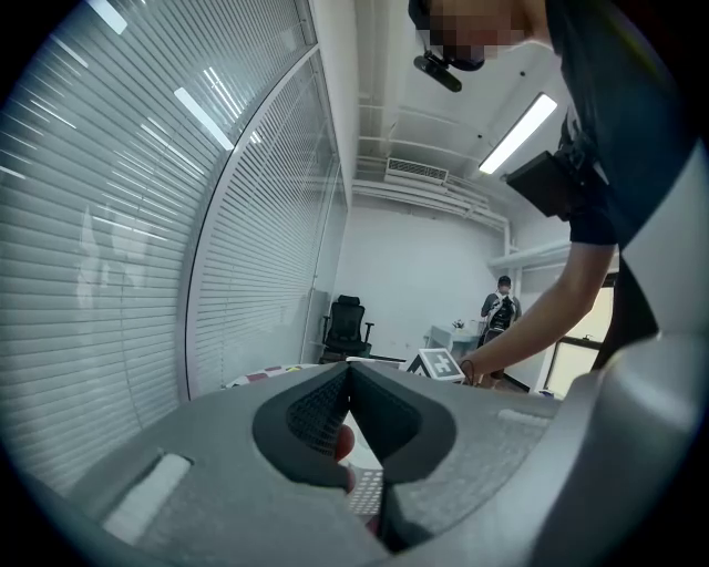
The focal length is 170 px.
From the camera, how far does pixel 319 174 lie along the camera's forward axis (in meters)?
1.12

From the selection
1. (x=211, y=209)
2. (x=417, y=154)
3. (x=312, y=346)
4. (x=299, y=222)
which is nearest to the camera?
(x=211, y=209)

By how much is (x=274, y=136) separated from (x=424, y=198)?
252.1 centimetres

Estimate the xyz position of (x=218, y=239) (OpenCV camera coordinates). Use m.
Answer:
(-0.406, -0.127, 0.424)

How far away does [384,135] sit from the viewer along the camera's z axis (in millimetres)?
1949

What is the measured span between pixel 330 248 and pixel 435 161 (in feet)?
7.58

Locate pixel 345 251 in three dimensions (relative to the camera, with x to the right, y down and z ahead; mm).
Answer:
(-118, -498, 2808)

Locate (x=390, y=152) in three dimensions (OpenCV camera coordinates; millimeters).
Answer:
(633, -2124, 2317)

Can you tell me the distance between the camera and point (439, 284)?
2713 mm

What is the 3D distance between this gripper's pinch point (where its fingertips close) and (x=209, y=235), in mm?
532

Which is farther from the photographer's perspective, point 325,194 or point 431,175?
point 431,175

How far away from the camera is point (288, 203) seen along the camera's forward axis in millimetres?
795

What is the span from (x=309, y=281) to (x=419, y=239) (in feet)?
7.24

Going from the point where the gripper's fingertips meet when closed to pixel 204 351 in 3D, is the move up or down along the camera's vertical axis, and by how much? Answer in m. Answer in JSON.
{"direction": "down", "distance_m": 0.170}

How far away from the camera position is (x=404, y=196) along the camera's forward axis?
2430 mm

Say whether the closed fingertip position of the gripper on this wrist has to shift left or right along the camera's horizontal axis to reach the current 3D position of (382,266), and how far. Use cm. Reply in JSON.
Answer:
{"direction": "right", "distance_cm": 50.9}

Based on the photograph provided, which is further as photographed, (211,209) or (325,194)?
(325,194)

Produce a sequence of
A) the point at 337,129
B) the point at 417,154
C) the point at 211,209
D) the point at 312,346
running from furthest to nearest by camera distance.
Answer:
the point at 417,154 > the point at 312,346 > the point at 337,129 > the point at 211,209

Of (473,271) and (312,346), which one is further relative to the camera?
(473,271)

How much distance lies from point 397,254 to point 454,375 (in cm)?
271.4

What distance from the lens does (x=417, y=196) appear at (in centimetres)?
241.0

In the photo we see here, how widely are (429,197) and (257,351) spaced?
290.2cm

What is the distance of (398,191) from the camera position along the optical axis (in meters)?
2.35

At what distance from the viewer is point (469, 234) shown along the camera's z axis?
2.74 meters

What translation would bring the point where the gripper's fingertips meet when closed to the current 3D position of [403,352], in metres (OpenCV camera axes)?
(0.887, 1.188, 2.586)

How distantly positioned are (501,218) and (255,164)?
136.81 inches

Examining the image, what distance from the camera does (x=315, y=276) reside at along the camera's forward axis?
1469 mm
